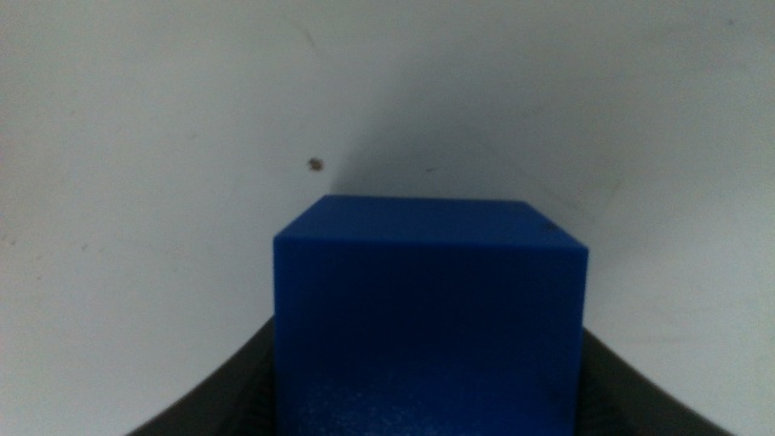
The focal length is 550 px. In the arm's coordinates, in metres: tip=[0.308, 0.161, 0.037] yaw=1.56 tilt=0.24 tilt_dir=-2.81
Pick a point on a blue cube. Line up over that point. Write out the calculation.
Blue cube: pixel (430, 316)
Where the gripper would land: (418, 362)
Error right in the image ≈ 0.002 m
Error up in the image ≈ 0.016 m
Image right, in the arm's axes = (cos(yaw), sin(yaw)) = (cos(1.56), sin(1.56)) = (0.011, 1.000)
Image up, in the arm's axes = (-sin(yaw), cos(yaw)) = (-1.000, 0.011)
Move = error right × image right + error up × image up = 0.002 × (0.011, 1.000) + 0.016 × (-1.000, 0.011) = (-0.016, 0.002) m
Target = tip + move = (0.308, 0.161) + (-0.016, 0.002) = (0.292, 0.163) m
Length of the move = √((-0.016)² + 0.002²) = 0.016 m
Already lined up (within 0.02 m)? 0.016 < 0.02, so yes
